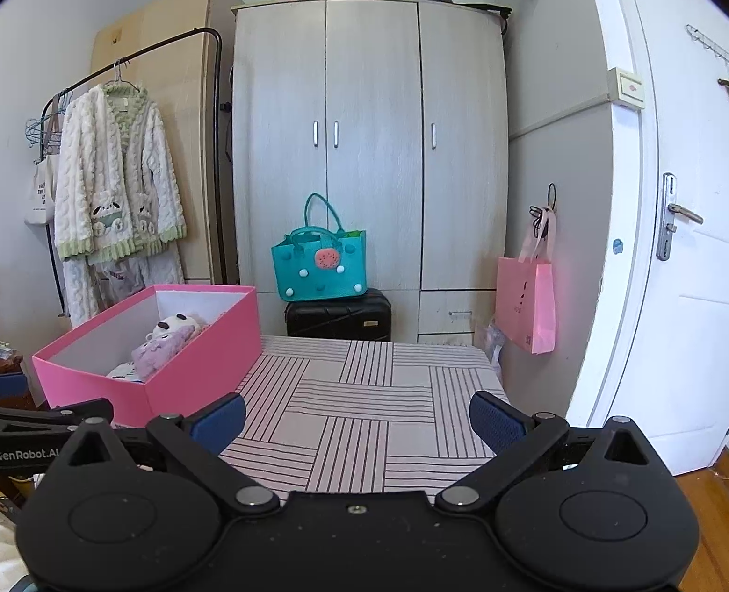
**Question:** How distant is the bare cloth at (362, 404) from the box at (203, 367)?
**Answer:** Taking depth into account, the box at (203, 367) and the bare cloth at (362, 404) are 0.196 metres apart.

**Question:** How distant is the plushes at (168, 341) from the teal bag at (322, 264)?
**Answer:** Taking depth into account, the teal bag at (322, 264) and the plushes at (168, 341) are 0.736 metres apart.

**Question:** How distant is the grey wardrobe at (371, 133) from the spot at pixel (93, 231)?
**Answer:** Taking depth into account, the spot at pixel (93, 231) and the grey wardrobe at (371, 133) are 1.013 metres apart.

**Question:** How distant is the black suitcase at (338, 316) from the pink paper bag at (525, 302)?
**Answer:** Taking depth into account, the pink paper bag at (525, 302) and the black suitcase at (338, 316) are 0.592 metres apart.

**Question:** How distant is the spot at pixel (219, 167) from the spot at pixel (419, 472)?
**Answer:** Taking depth into account, the spot at pixel (419, 472) and the spot at pixel (219, 167) are 1.452 metres apart.

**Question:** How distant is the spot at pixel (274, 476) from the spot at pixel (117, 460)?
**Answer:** Taking depth into account, the spot at pixel (117, 460) and the spot at pixel (274, 476) are 0.277 metres apart.

